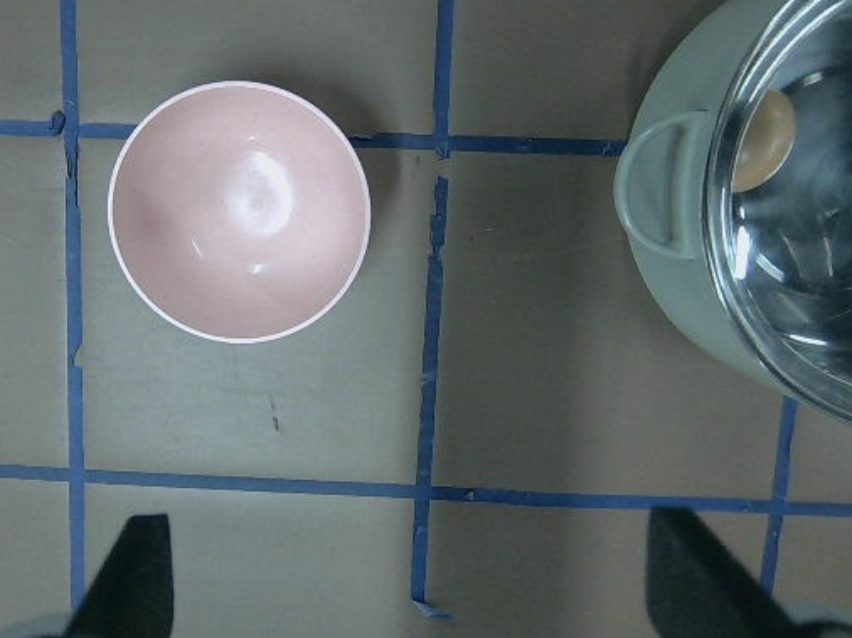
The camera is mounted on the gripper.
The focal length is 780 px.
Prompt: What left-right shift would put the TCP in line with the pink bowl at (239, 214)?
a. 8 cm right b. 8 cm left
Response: b. 8 cm left

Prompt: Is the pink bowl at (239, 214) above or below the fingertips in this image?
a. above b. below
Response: a. above

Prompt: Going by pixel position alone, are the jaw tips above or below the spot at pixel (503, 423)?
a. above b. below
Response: b. below

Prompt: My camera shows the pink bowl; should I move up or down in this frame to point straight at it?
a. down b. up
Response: b. up

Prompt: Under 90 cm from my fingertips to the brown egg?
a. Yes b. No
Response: a. Yes

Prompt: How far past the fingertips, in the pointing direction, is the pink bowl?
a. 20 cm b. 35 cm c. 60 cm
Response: b. 35 cm

